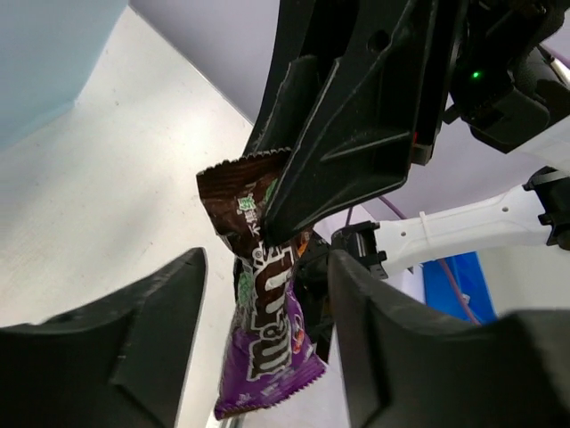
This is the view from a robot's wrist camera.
If I'm looking through this camera, how far away is point <389, 319>? Write numbers in words.
seven centimetres
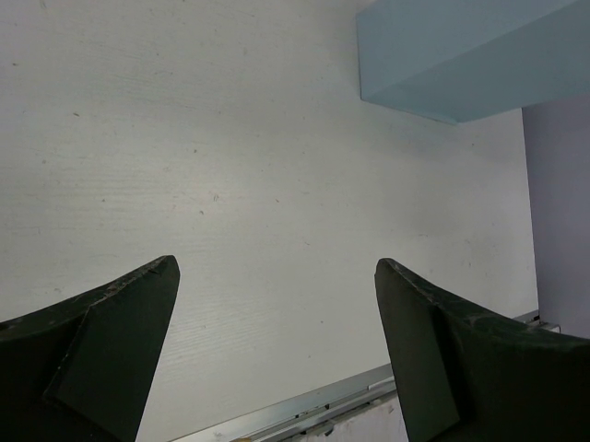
If I'm looking through this camera, how far away is point <506, 180>? Write numbers in words.
sixty-five centimetres
